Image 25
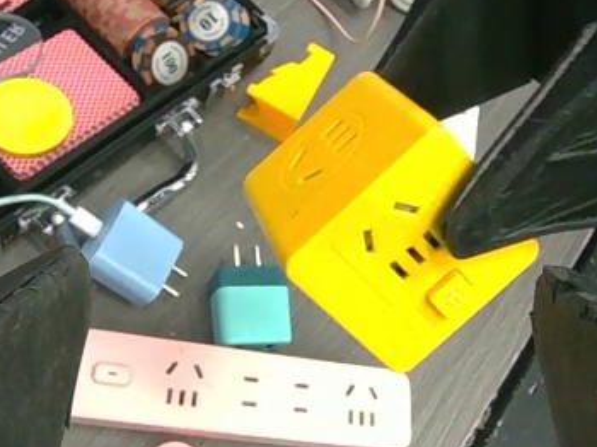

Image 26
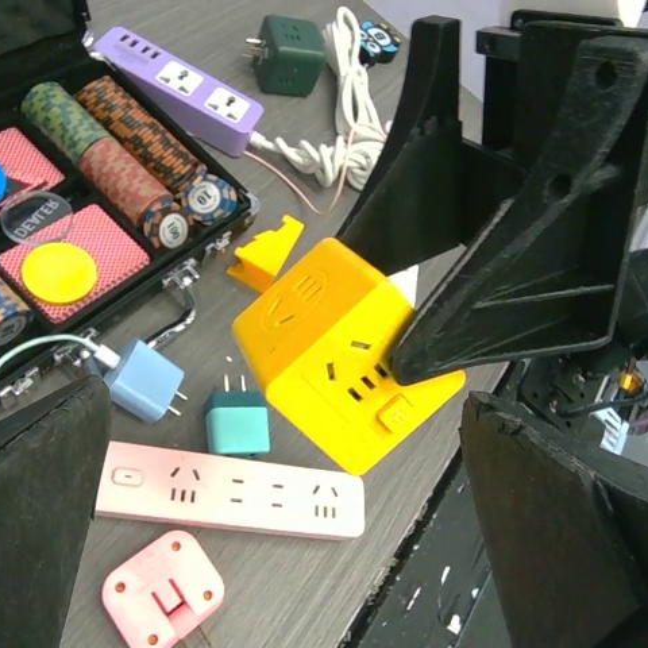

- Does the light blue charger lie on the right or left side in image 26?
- left
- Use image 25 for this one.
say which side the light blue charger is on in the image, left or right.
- left
